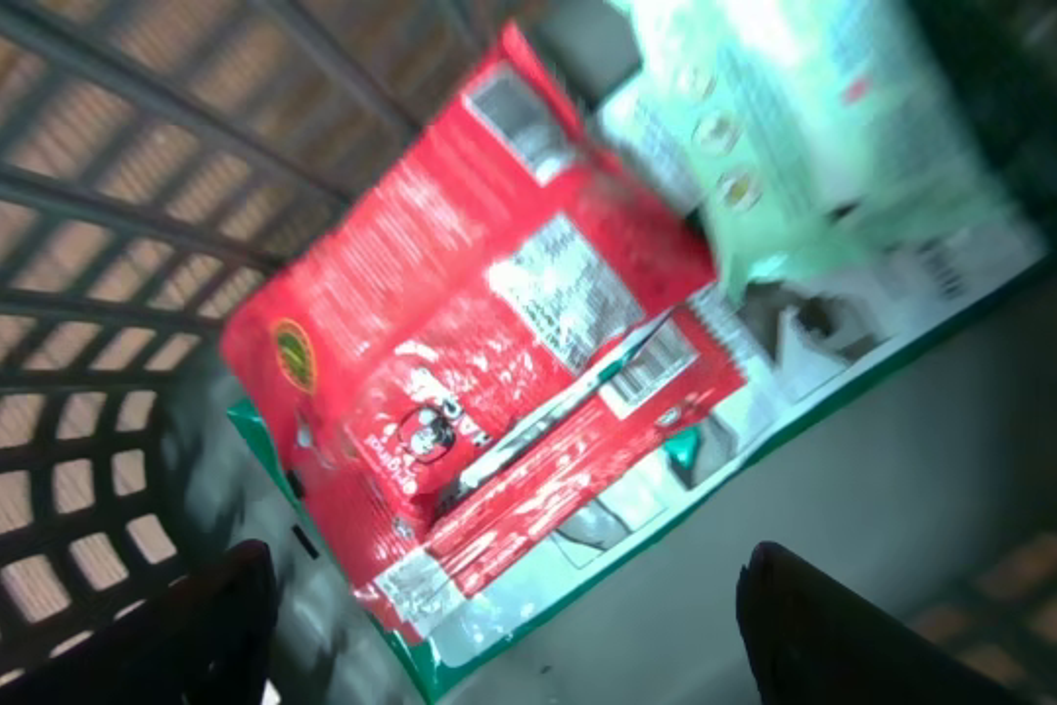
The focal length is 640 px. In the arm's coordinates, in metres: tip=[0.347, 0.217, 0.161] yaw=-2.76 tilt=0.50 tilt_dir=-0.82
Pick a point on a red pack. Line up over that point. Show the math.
Red pack: pixel (507, 253)
Going straight down, the gripper lands at: (565, 460)
Gap right in the picture ≈ -0.018 m
Gap up in the picture ≈ 0.066 m
Picture right, in the arm's axes = (cos(yaw), sin(yaw)) = (cos(-2.76), sin(-2.76)) = (-0.928, -0.372)
Picture up, in the arm's axes = (-sin(yaw), cos(yaw)) = (0.372, -0.928)
Move = gap right × picture right + gap up × picture up = -0.018 × (-0.928, -0.372) + 0.066 × (0.372, -0.928) = (0.041, -0.055) m
New position = tip + move = (0.347, 0.217) + (0.041, -0.055) = (0.388, 0.162) m
Length of the move = √(0.041² + (-0.055)²) = 0.069 m
Already lined up (within 0.02 m)? 0.069 ≥ 0.02, so no
